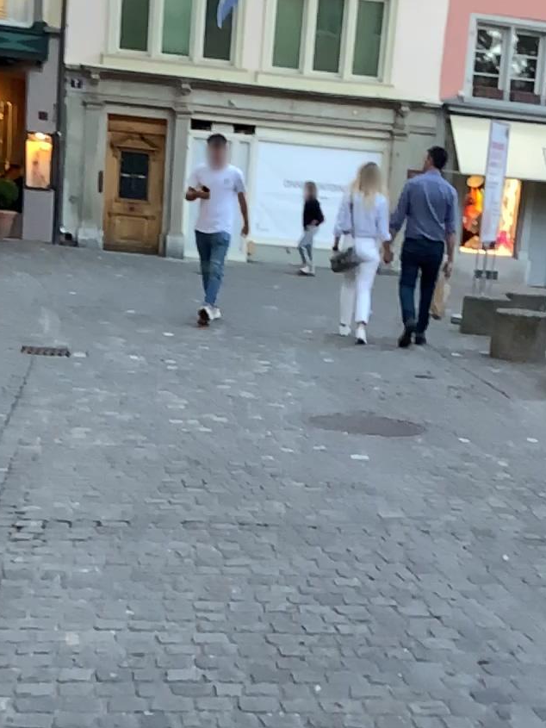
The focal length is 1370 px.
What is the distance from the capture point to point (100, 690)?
3404mm

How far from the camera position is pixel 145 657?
12.0 feet

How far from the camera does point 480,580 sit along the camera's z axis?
4.60 m

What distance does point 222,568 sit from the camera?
14.8 ft

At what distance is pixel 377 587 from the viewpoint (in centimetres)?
442
